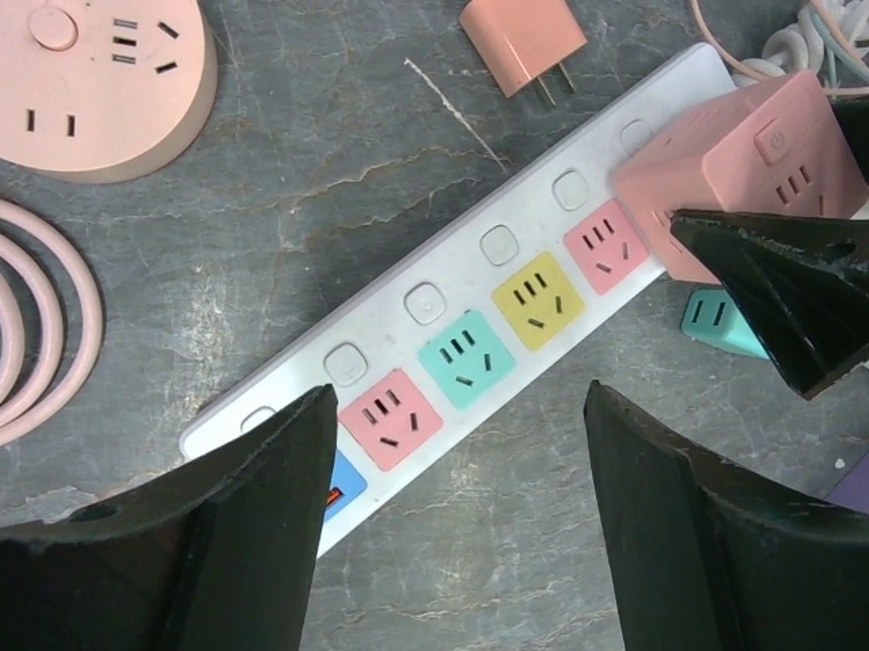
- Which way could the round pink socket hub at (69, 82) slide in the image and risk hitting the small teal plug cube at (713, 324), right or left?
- Right
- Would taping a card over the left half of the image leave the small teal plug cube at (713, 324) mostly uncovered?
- Yes
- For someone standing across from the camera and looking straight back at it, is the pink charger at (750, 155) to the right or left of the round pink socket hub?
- Left
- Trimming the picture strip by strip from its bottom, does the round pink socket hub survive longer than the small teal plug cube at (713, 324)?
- Yes
